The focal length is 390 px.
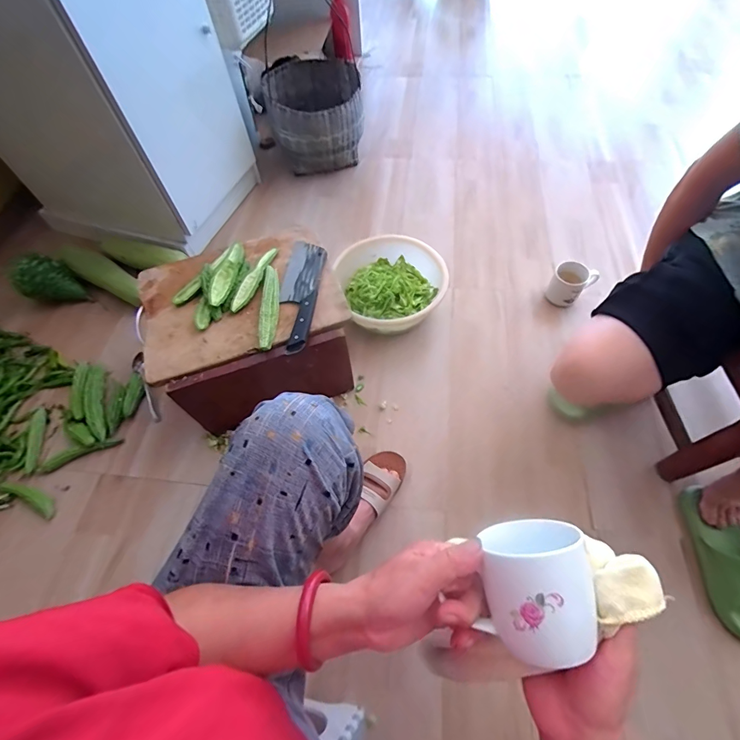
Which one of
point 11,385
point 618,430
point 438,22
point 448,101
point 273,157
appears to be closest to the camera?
point 618,430

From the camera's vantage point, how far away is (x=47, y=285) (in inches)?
41.70

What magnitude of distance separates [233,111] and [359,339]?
0.77 m

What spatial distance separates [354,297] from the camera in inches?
39.42

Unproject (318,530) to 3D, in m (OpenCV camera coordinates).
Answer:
(-0.056, 0.174, 0.423)

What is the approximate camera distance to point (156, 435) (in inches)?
36.13

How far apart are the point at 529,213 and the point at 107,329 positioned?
4.170 feet

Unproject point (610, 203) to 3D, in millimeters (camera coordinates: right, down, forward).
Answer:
(732, -508, 1188)

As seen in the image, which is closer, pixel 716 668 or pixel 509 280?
pixel 716 668

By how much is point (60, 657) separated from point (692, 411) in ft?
3.76

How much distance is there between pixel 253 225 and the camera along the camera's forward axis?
1.25 metres

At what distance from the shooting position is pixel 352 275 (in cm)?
104.6

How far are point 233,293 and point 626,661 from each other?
30.01 inches

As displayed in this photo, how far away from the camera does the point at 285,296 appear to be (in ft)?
2.54

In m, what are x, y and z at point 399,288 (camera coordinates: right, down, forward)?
(0.074, -0.203, 0.976)

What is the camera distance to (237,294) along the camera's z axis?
2.543 feet

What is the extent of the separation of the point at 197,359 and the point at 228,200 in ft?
2.39

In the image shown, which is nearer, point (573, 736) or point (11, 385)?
point (573, 736)

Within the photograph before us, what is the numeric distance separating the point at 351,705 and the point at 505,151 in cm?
154.7

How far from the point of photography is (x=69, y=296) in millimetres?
1089

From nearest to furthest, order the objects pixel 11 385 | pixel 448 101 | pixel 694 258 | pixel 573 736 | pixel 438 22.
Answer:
pixel 573 736
pixel 694 258
pixel 11 385
pixel 448 101
pixel 438 22

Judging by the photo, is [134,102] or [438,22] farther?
[438,22]

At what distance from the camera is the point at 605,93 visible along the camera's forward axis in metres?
1.58
